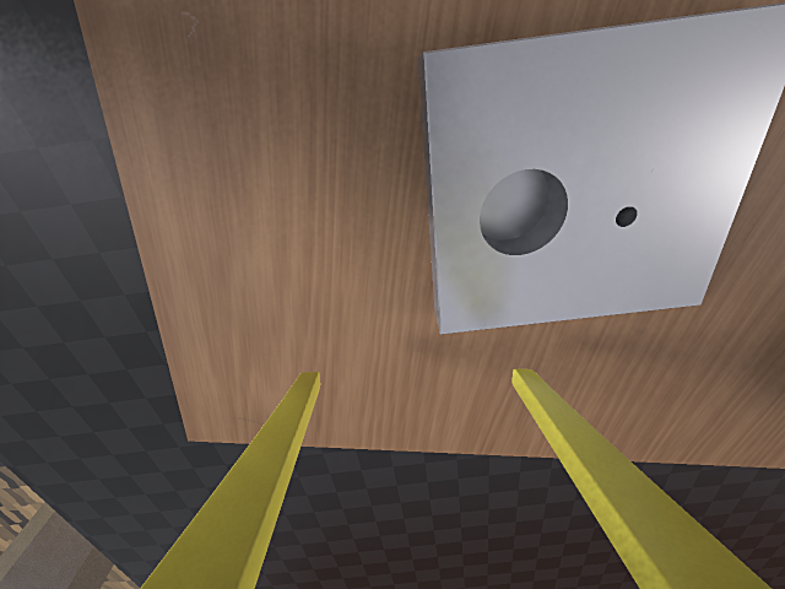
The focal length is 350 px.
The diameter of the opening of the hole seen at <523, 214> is 3.0 cm.
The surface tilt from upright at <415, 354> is 90°.
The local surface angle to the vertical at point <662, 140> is 90°.
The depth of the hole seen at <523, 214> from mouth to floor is 1.5 cm.
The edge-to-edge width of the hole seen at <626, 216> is 0.7 cm.
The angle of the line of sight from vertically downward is 30°.
